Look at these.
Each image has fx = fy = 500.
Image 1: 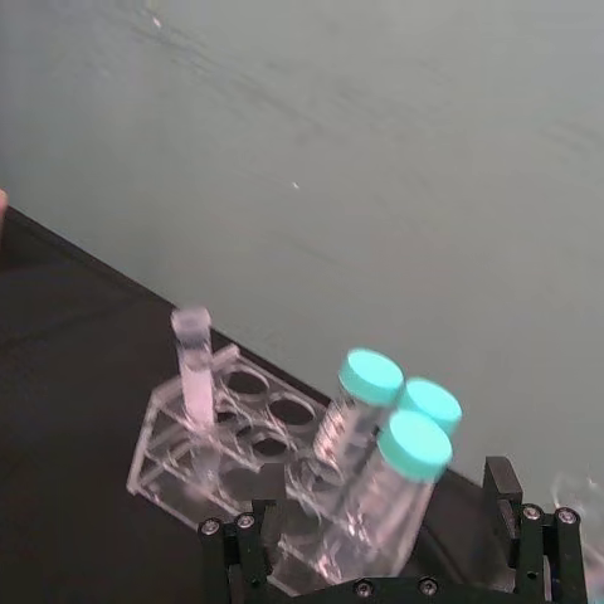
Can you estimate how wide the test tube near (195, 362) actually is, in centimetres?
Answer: 1.6cm.
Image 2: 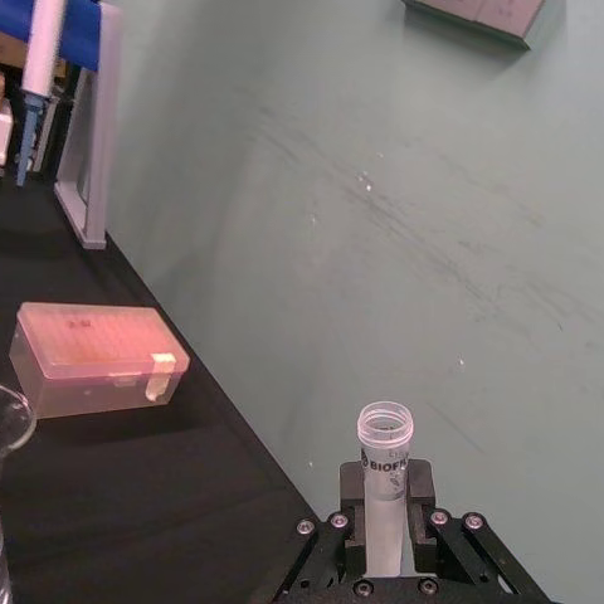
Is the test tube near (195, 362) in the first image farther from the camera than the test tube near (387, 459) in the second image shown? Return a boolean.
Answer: True
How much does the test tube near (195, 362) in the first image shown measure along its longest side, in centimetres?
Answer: 6.6cm.
